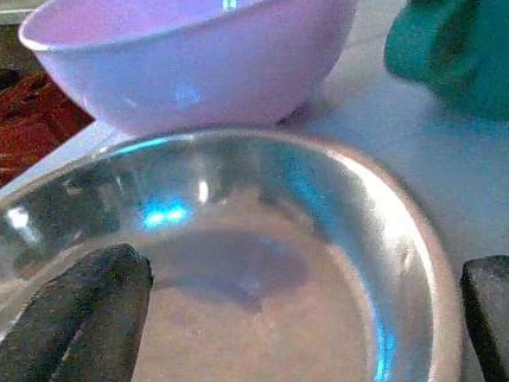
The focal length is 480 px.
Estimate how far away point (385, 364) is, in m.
0.110
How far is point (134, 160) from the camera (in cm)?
17.5
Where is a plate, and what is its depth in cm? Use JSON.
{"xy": [259, 336], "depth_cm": 13.4}
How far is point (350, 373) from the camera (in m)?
0.116
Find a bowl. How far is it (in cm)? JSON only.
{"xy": [197, 51], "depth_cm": 15.9}
